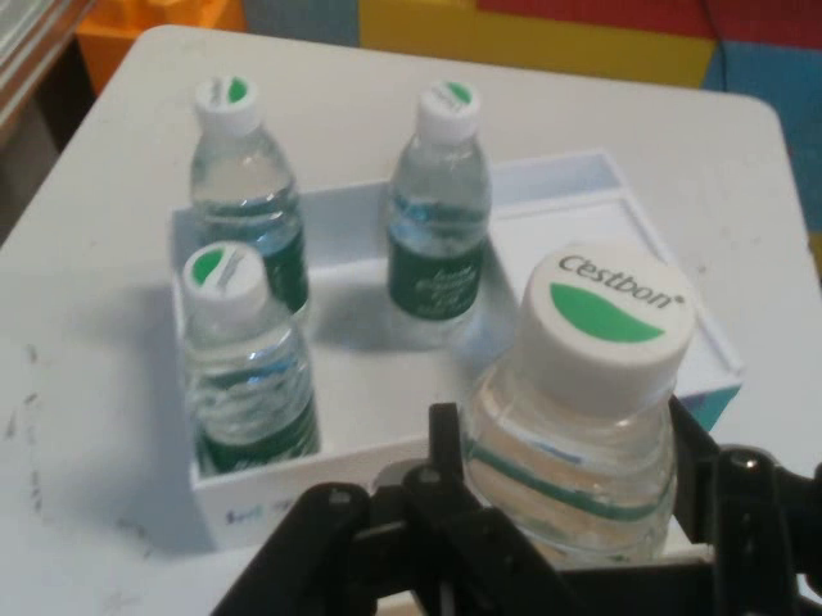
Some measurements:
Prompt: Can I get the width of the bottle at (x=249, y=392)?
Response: 53 millimetres wide.

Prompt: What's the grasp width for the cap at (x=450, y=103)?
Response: Somewhere near 30 millimetres.

